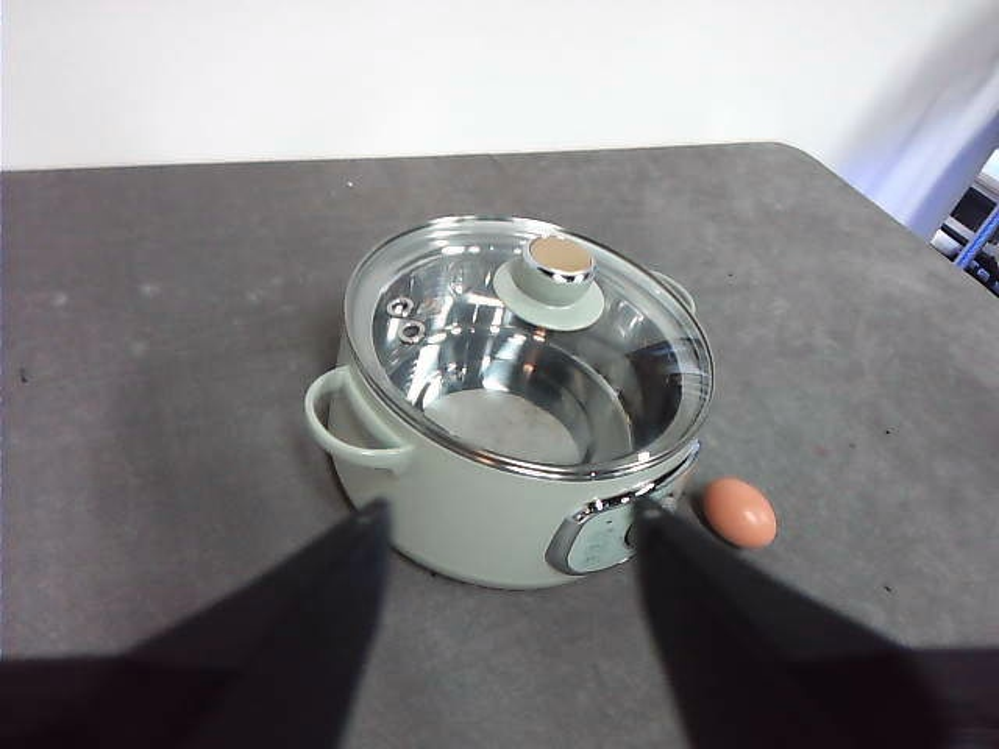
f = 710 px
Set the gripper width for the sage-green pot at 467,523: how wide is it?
22.0 cm
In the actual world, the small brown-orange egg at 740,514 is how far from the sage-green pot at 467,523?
22.5 cm
